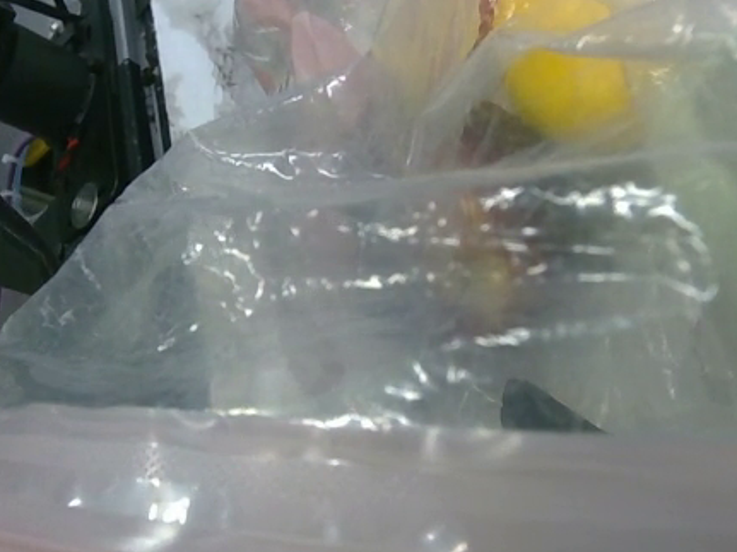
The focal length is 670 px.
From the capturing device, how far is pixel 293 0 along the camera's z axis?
0.351 meters

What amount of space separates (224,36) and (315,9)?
0.075m

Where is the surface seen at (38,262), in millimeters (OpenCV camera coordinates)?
(-68, -3, 138)

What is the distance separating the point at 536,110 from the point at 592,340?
7.9cm

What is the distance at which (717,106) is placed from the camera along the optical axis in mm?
203

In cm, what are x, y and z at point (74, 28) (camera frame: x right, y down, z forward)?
(-20.9, -17.6, 48.2)

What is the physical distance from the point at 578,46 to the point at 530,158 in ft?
0.122

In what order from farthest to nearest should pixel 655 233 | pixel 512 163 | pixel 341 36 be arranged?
pixel 341 36
pixel 512 163
pixel 655 233

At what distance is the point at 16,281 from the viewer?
0.141 meters

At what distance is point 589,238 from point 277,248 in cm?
10.7

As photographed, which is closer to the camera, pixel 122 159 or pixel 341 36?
pixel 341 36

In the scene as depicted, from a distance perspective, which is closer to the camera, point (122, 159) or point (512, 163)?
point (512, 163)

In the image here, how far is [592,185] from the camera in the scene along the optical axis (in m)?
0.216

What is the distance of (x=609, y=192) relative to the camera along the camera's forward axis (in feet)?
0.696

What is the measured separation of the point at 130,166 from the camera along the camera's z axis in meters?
0.417

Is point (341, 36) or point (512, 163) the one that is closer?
point (512, 163)

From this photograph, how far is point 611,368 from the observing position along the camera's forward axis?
0.657 ft

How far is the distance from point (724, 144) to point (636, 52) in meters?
0.041

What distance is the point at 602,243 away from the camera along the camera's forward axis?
8.25 inches

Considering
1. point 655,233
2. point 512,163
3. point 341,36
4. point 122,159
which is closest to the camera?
point 655,233

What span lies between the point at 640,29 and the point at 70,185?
368 millimetres

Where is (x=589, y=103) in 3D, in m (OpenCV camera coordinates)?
(0.071, -0.055, 0.217)

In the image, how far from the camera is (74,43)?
0.474 metres
